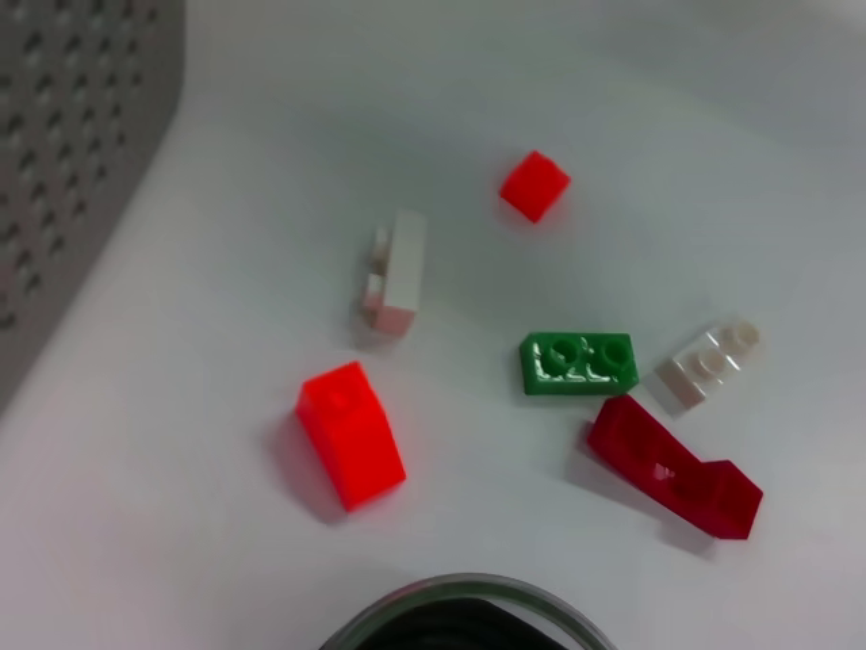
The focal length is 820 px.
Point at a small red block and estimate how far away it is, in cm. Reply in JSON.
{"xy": [536, 183], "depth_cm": 25.8}
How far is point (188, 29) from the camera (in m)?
0.263
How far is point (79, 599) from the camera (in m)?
0.190
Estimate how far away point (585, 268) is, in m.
0.262
